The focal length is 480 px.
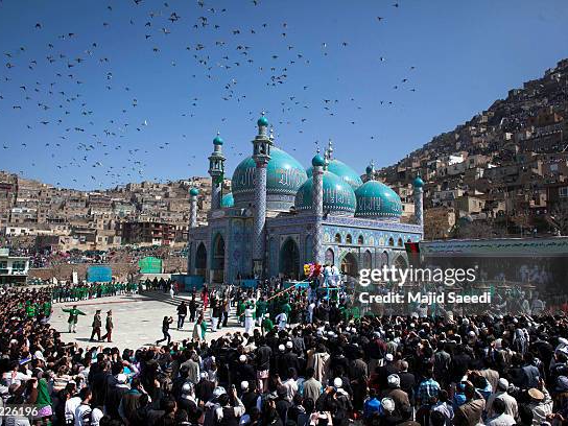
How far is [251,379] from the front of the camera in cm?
785

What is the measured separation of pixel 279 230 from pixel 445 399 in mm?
24843

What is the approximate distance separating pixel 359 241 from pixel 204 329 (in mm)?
18774

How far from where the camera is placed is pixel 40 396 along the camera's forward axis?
667 centimetres

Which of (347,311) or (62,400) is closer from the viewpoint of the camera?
(62,400)

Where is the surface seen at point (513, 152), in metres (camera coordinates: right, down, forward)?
(35.04, -9.17, 73.19)

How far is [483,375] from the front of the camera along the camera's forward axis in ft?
22.6

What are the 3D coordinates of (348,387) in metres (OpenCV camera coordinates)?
(1.00, 2.73, 7.49)

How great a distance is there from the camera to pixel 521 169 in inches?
2418

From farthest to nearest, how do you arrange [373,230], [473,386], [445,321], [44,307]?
[373,230]
[44,307]
[445,321]
[473,386]

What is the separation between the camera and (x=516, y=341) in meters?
9.44

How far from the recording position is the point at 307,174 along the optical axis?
39544mm

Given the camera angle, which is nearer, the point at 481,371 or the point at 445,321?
the point at 481,371

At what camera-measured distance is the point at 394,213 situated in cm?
3535

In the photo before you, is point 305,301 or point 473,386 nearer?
point 473,386

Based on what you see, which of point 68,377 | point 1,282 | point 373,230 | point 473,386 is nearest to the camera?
point 473,386

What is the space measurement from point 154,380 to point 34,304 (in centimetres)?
1537

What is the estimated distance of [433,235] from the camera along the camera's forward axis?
52.7 metres

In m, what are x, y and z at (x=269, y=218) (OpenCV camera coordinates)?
(-0.92, 0.38, 31.40)

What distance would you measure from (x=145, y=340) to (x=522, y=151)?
70241mm

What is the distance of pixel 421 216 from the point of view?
3695 centimetres

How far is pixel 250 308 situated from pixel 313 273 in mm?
8232

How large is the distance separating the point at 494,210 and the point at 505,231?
590cm
